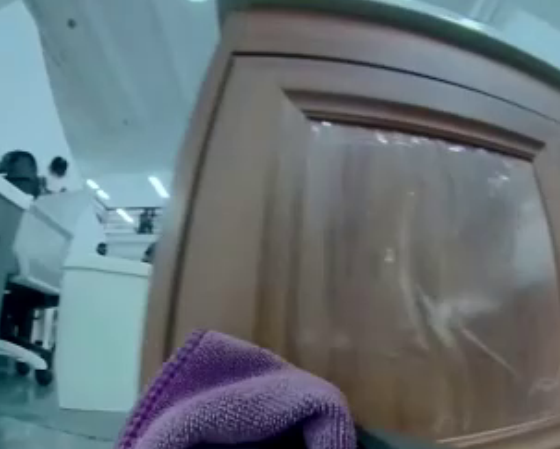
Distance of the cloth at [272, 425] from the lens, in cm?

Around 7.2 cm

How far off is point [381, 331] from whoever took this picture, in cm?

Around 11.5 cm

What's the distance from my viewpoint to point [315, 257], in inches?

Around 5.1 in

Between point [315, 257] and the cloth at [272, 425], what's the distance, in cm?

Around 7.7 cm

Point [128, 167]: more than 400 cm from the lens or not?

Yep

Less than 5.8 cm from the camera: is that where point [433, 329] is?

Nope

